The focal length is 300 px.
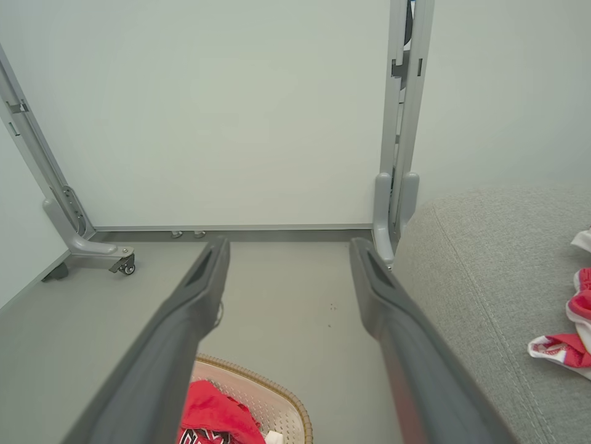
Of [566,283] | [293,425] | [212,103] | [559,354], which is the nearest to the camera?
[559,354]

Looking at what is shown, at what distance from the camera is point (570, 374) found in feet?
0.771

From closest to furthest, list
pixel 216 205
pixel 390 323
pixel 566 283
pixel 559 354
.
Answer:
pixel 390 323
pixel 559 354
pixel 566 283
pixel 216 205

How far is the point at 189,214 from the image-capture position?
0.932 m

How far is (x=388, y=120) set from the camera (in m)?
0.732

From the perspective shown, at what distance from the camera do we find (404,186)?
79.9 centimetres

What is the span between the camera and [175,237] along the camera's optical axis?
1050mm

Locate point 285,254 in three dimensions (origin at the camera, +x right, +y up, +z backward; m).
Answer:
(-0.029, -0.099, -0.924)

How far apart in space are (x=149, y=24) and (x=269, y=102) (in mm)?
321

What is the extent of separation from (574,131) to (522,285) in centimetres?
62.4

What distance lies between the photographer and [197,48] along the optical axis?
2.218 feet

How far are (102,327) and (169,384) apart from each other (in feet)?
2.814

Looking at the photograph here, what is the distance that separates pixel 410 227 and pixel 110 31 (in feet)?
2.583

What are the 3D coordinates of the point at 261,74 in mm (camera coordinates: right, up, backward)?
(-80, 344, -697)

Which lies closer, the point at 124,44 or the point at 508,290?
the point at 508,290

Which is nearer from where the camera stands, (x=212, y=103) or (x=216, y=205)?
(x=212, y=103)

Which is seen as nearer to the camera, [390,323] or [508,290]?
[390,323]

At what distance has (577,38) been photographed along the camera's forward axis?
1.983ft

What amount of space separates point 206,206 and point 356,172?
17.76 inches

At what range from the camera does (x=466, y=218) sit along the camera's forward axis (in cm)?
42.4

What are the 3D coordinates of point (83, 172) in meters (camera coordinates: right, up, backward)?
(-0.652, 0.153, -0.883)

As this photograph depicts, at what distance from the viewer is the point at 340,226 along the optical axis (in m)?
0.904

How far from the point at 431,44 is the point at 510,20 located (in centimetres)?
15.0
